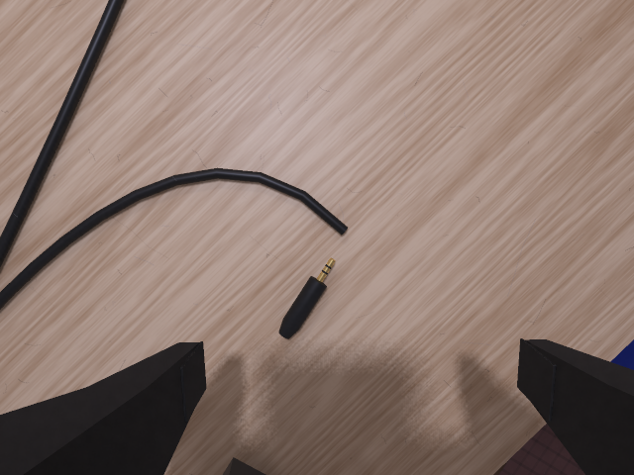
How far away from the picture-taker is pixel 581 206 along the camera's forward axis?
0.20 m

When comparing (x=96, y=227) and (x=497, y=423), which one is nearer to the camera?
(x=96, y=227)

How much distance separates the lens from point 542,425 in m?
0.21

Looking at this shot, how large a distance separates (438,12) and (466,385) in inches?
8.05

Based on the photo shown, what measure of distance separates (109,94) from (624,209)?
28.5cm

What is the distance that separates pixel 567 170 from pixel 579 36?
7.2 centimetres

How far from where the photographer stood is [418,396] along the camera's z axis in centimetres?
20.2

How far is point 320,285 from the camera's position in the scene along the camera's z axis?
0.18 meters

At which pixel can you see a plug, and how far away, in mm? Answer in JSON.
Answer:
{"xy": [304, 303], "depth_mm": 183}

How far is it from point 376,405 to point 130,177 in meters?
0.18

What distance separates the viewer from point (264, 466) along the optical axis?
199mm

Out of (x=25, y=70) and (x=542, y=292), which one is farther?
(x=542, y=292)

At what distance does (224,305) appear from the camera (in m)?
0.19

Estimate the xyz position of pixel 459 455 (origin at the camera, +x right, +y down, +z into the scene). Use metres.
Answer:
(0.082, 0.126, 0.206)

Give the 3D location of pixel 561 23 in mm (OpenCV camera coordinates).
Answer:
(131, -115, 192)

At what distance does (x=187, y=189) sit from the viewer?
0.18 metres

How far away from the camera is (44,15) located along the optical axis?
174 mm
